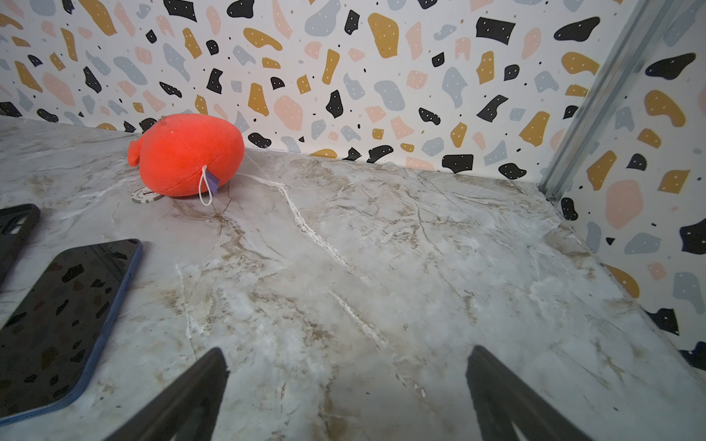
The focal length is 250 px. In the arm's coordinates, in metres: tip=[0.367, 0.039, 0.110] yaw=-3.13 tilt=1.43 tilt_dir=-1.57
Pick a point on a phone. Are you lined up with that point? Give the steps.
Phone: at (55, 331)
Where the gripper would land if it went straight down: below the picture
Offset right in the picture: about -0.219 m
Offset up in the picture: about 0.064 m
Picture right, in the arm's axes = (cos(yaw), sin(yaw)) = (cos(-3.13), sin(-3.13)) = (-1.000, -0.012)
Picture up, in the arm's axes = (-sin(yaw), cos(yaw)) = (0.012, -1.000)
Move = offset right * picture right + offset up * picture up = -0.219 * (-1.000, -0.012) + 0.064 * (0.012, -1.000) = (0.220, -0.061) m
Goal = tip + move = (0.367, 0.039) + (0.220, -0.061) = (0.587, -0.022) m
Distance to move = sqrt(0.220^2 + (-0.061)^2) = 0.228 m
Lined up (within 0.02 m)? 0.228 >= 0.02, so no
